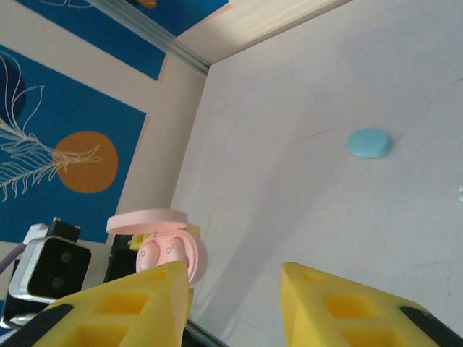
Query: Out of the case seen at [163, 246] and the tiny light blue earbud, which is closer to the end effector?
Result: the case
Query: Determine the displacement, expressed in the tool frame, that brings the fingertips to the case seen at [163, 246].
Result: left by 0.048 m, down by 0.059 m and forward by 0.081 m
